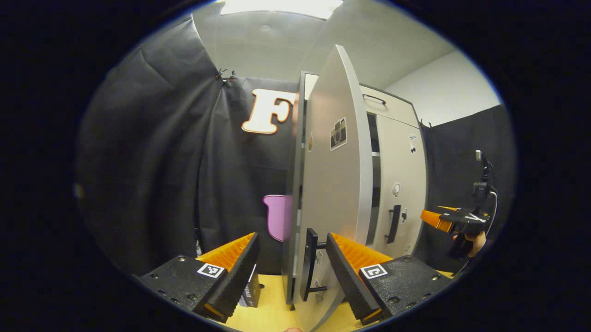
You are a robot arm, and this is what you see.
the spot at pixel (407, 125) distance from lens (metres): 0.42
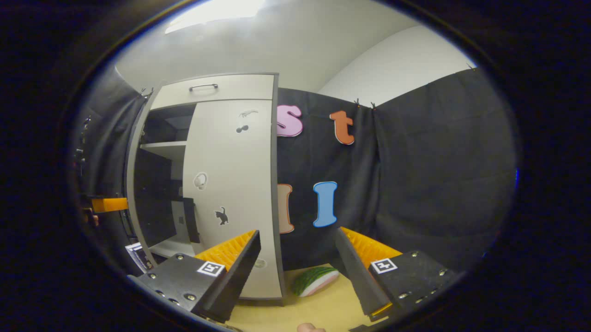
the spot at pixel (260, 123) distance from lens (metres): 0.40
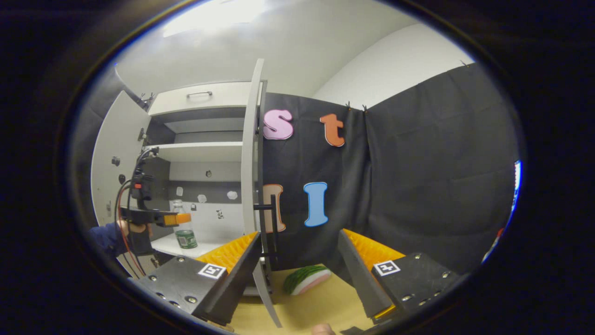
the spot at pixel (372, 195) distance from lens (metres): 0.97
